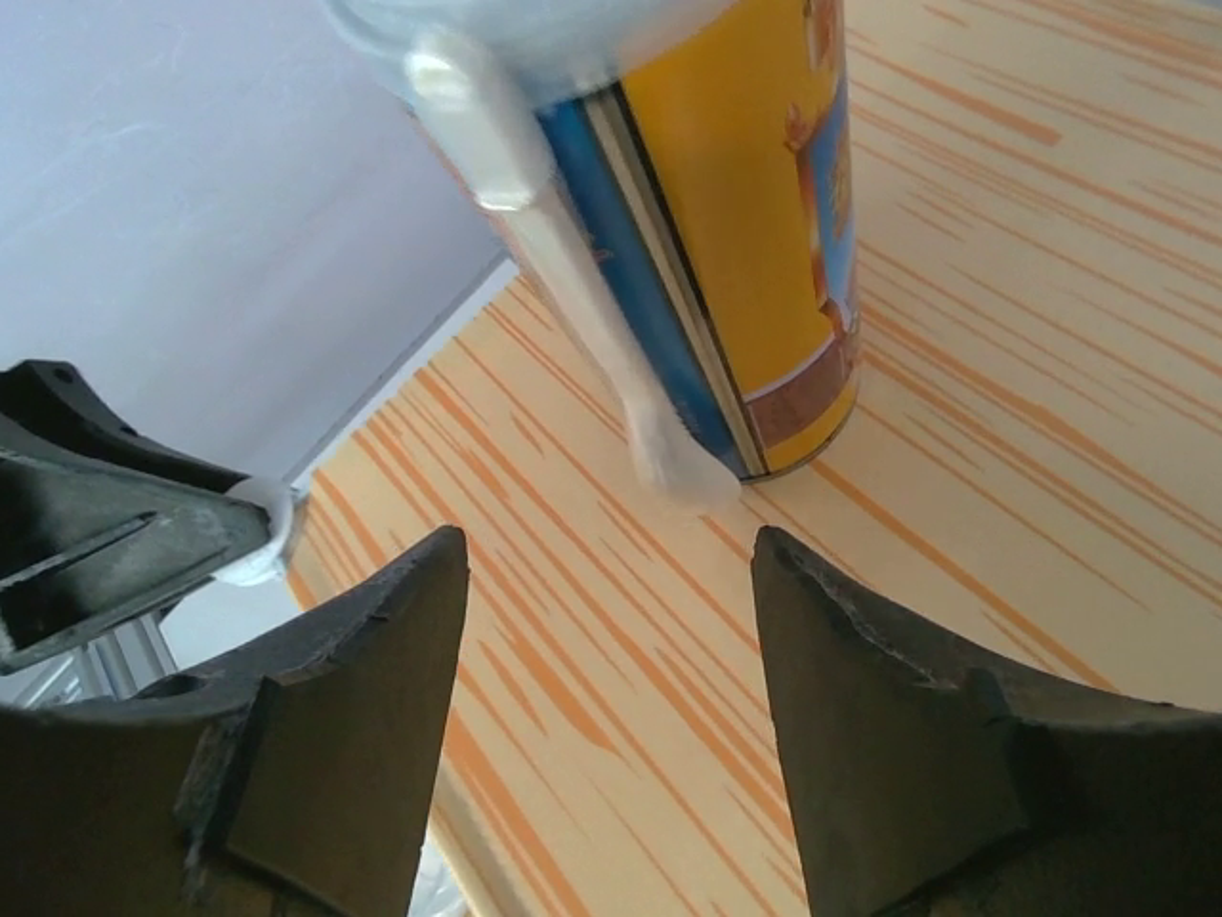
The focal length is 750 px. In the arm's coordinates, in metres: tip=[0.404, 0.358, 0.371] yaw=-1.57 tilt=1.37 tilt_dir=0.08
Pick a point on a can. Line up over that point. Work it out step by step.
Can: at (707, 170)
Where the gripper would land: (676, 600)
Offset right in the image ≈ 0.038 m
Offset up in the image ≈ 0.030 m
Image right, in the arm's axes = (cos(yaw), sin(yaw)) = (cos(-1.57), sin(-1.57)) = (0.001, -1.000)
Image up, in the arm's axes = (-sin(yaw), cos(yaw)) = (1.000, 0.001)
Move = offset right × image right + offset up × image up = 0.038 × (0.001, -1.000) + 0.030 × (1.000, 0.001) = (0.030, -0.038) m
New position = tip + move = (0.404, 0.358) + (0.030, -0.038) = (0.434, 0.320) m
Distance to move = √(0.030² + (-0.038)²) = 0.048 m
Already lined up (within 0.02 m)? 0.048 ≥ 0.02, so no
